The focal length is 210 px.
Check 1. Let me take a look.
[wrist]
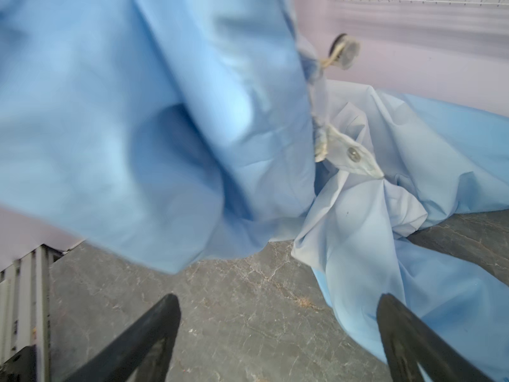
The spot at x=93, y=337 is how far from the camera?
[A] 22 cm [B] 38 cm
[B] 38 cm
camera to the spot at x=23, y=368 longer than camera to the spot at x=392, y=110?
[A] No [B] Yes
[B] Yes
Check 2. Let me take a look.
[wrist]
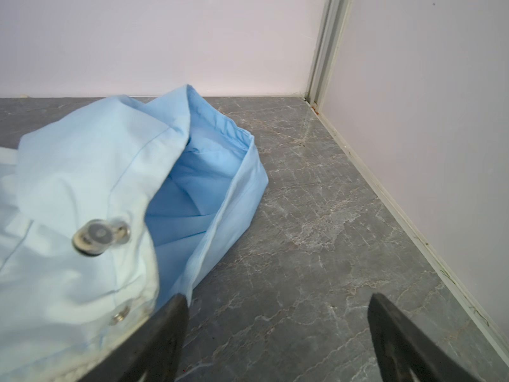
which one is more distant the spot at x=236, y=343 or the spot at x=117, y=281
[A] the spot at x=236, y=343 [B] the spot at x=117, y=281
[A] the spot at x=236, y=343
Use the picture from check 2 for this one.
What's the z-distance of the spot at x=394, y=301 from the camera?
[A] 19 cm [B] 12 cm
[A] 19 cm
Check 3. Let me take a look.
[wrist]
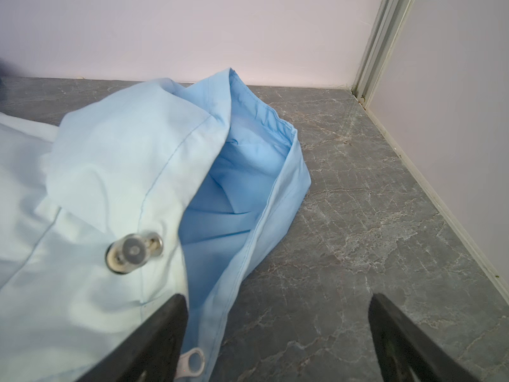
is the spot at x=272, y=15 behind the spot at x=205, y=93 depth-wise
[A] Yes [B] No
[A] Yes
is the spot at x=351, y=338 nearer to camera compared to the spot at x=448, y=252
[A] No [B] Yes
[B] Yes
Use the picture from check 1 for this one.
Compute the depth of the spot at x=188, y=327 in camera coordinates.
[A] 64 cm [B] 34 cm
[B] 34 cm
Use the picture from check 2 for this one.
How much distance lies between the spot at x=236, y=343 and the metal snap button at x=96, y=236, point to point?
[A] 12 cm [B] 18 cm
[A] 12 cm
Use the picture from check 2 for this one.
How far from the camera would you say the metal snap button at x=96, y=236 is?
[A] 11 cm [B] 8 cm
[A] 11 cm
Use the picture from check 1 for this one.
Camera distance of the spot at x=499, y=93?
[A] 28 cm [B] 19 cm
[A] 28 cm
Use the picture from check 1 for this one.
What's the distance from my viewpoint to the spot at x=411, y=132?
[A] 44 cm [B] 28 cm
[B] 28 cm
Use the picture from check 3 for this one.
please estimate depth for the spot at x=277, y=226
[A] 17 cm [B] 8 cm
[A] 17 cm
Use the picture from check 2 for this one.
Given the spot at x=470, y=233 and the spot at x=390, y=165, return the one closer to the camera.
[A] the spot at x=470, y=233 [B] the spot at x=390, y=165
[A] the spot at x=470, y=233
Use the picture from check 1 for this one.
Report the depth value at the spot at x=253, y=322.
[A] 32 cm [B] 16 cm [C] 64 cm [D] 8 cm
[A] 32 cm
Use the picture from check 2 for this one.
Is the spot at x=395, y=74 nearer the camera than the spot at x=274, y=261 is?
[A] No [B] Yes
[A] No
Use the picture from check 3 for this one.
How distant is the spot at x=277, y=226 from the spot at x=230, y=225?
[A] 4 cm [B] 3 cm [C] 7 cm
[A] 4 cm
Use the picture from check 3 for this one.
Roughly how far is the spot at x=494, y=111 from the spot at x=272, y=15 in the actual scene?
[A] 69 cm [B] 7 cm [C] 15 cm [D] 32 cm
[D] 32 cm
